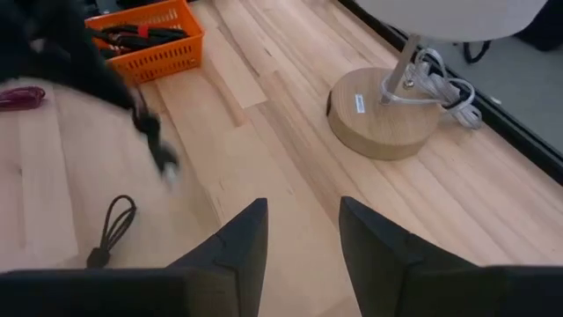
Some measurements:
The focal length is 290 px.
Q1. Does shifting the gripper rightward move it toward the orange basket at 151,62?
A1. no

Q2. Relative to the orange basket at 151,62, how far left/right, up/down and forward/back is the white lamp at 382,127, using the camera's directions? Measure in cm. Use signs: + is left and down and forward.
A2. [-30.7, 9.8, -5.4]

